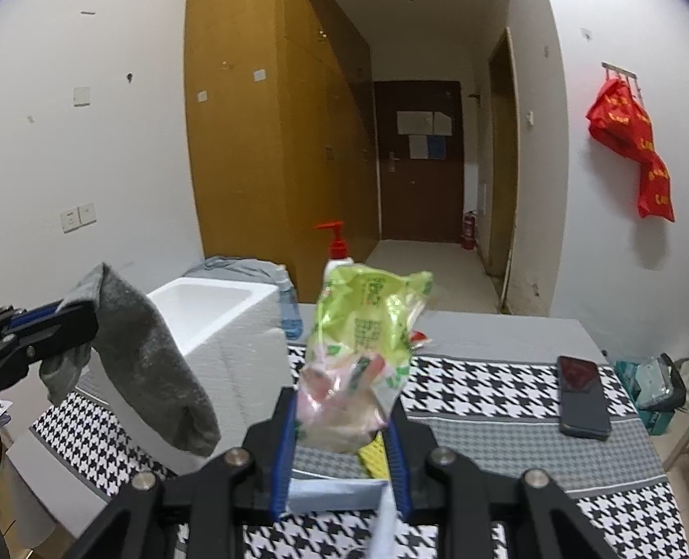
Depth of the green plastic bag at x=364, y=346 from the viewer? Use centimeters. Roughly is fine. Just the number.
11
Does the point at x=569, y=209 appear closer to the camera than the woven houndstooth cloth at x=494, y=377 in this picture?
No
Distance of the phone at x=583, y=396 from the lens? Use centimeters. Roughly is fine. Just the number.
32
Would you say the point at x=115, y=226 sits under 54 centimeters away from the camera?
No
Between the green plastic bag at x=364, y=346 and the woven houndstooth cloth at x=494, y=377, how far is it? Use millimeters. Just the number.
377
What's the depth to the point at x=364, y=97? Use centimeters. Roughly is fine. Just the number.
304
